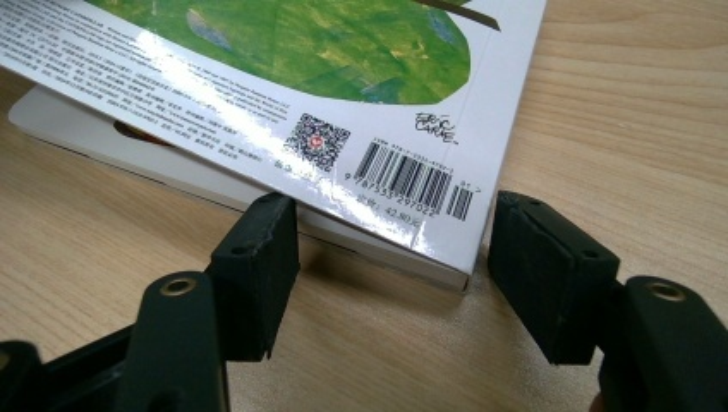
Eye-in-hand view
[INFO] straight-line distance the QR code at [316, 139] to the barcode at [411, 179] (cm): 3
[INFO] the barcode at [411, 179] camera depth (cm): 10
